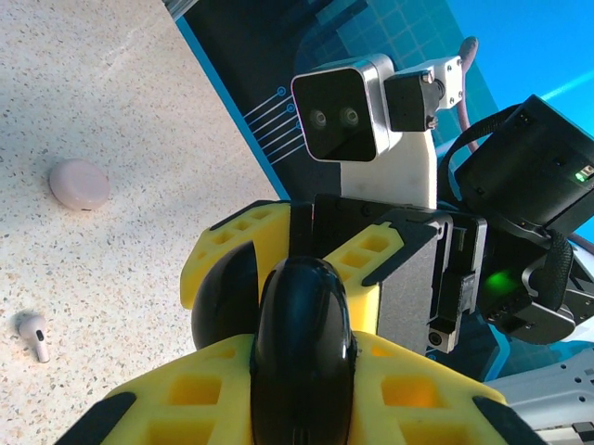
| farther from camera (the spot at (260, 65) vs the spot at (456, 297)) | The spot at (260, 65) |
| the spot at (45, 278)–the pale pink case @ (80, 183) distance | 9 cm |
| the pale pink case @ (80, 183) depth | 31 cm |
| the spot at (314, 232) depth from viewpoint | 19 cm |
